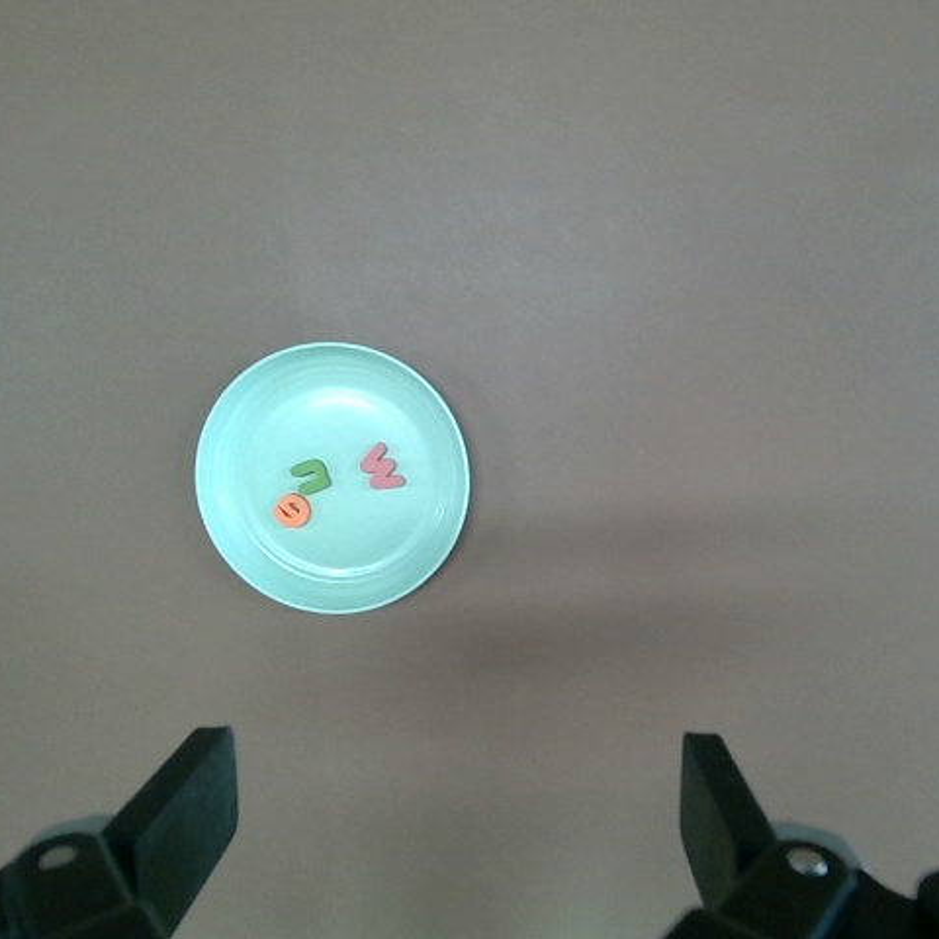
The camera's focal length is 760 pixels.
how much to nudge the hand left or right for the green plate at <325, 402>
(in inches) left 4.9 in
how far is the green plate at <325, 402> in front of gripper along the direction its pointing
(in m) about 0.408 m
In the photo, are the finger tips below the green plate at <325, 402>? yes
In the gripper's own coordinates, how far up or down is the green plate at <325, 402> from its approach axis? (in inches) up 2.6 in
